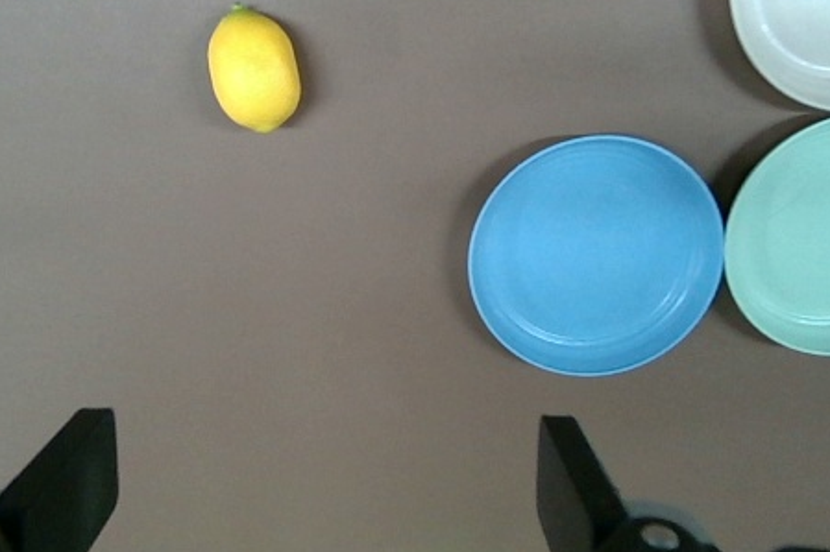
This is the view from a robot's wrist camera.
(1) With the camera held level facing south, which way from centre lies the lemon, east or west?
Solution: East.
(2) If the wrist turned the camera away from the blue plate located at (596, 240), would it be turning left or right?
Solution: Left.
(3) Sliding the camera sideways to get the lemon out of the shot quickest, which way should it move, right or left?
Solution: Right.
